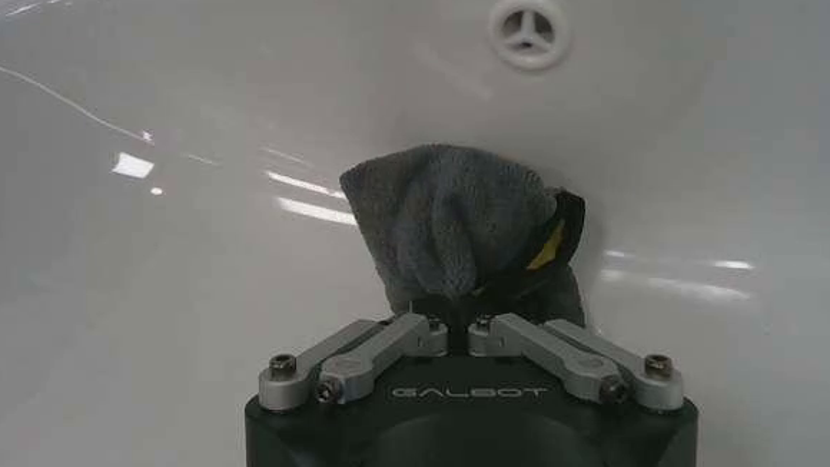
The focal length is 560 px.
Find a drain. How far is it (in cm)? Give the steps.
Location: (530, 30)
Endpoints: (488, 32), (568, 32)
Span in the image = 568 − 488 = 80 px
Physical span ≈ 2.7 cm
Distance from the camera = focal length × physical span / span in the image = 560 × 2.7 / 80 = 18.9 cm
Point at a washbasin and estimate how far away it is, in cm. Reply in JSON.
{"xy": [186, 68], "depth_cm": 25.6}
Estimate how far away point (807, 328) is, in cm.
18.6
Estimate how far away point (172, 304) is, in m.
0.280
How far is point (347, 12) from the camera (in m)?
0.213
